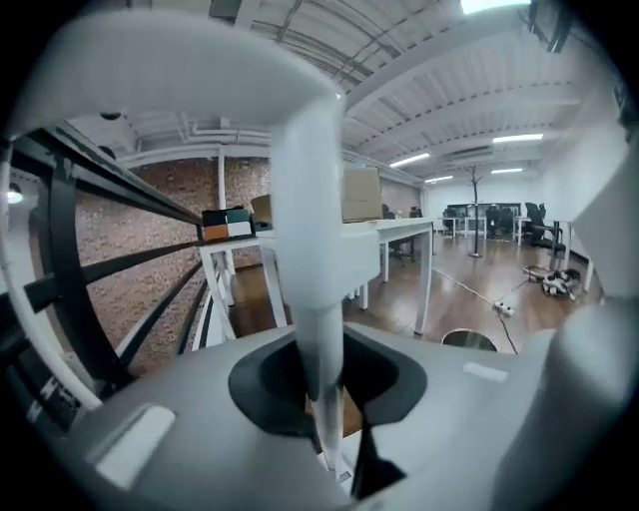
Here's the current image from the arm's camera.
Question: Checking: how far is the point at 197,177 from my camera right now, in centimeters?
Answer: About 175.5 centimeters.

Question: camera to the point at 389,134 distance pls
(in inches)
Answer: 85.3 inches.

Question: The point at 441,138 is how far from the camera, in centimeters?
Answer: Roughly 195.6 centimeters from the viewpoint.

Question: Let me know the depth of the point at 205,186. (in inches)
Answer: Maybe 72.9 inches.

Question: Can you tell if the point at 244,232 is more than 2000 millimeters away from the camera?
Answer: no

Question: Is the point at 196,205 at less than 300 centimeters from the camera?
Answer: yes

